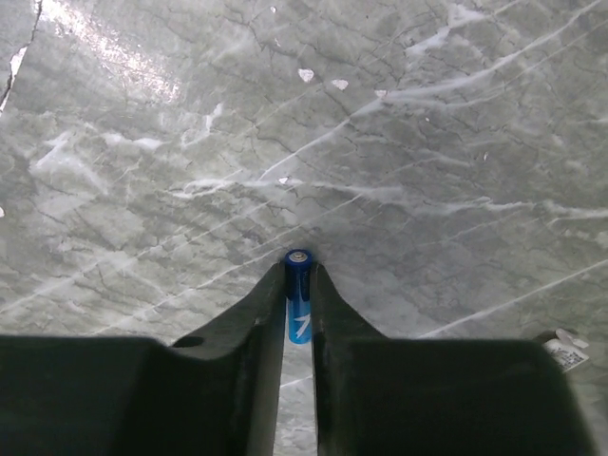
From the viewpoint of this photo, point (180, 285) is 0.154m away.
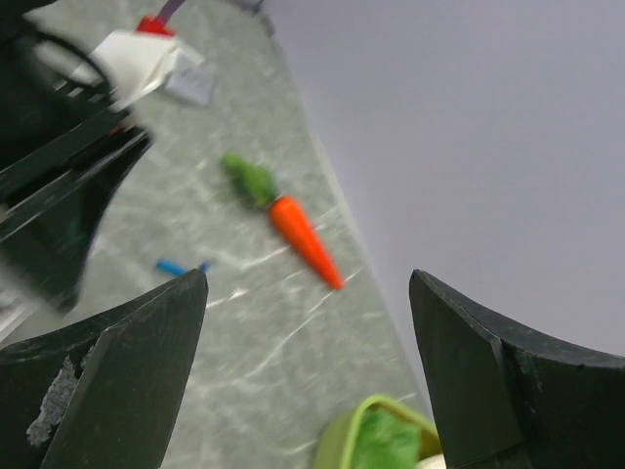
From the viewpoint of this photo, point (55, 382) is 0.066m away.
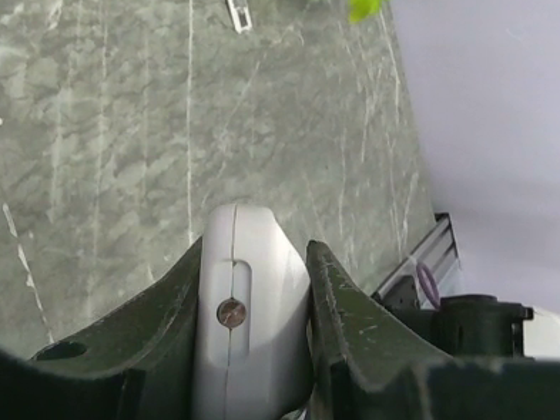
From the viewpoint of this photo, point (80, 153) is 0.324m away.
